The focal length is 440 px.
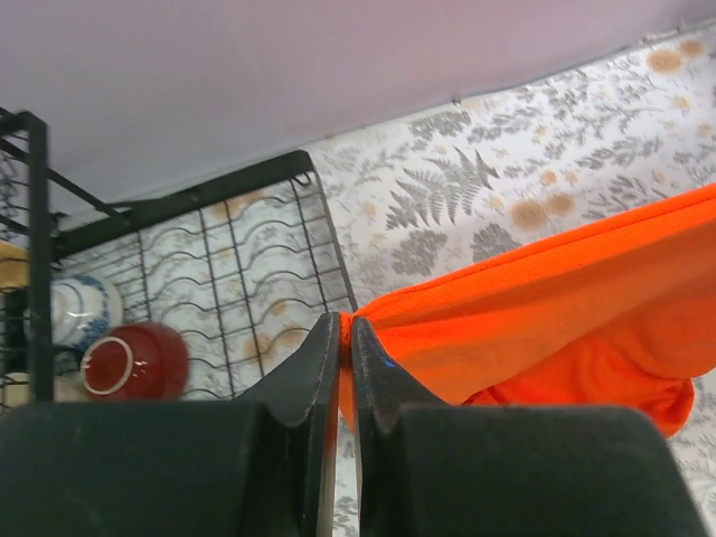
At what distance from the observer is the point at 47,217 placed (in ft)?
1.09

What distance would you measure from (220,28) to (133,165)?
0.795 ft

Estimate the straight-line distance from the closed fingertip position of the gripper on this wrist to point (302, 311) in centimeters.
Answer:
37.8

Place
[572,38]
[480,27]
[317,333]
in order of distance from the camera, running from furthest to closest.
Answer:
[572,38] → [480,27] → [317,333]

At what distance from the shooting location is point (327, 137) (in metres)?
0.62

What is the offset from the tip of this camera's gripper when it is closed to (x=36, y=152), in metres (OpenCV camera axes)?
(-0.251, -0.115, 0.200)

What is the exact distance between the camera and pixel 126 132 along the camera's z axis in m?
0.54

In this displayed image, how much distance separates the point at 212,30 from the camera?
0.44m

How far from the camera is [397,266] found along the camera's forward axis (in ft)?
1.73

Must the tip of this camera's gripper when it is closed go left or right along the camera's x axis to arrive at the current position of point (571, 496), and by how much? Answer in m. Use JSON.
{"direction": "right", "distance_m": 0.016}

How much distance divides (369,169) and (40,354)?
1.358 feet

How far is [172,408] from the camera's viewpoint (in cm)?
3.3

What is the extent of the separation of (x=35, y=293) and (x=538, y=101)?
0.59 metres

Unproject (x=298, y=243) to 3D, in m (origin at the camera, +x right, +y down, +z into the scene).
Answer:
(-0.064, -0.037, 0.553)

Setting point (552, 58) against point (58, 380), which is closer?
point (58, 380)

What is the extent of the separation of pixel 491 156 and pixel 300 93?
0.833 ft

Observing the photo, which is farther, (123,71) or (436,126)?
(436,126)

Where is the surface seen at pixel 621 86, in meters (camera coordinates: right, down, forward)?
(0.356, -0.243, 0.567)

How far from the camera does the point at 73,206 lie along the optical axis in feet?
1.75

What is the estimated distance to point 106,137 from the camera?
53.4 centimetres

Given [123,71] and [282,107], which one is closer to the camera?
[123,71]

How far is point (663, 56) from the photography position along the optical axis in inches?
22.57

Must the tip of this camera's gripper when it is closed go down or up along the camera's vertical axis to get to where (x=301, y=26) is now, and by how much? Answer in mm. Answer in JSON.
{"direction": "up", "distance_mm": 277}

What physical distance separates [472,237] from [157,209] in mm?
396

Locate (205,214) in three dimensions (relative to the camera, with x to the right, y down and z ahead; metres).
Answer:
(-0.191, -0.077, 0.582)

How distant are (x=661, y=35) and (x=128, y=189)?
0.77m

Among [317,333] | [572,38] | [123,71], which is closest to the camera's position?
[317,333]
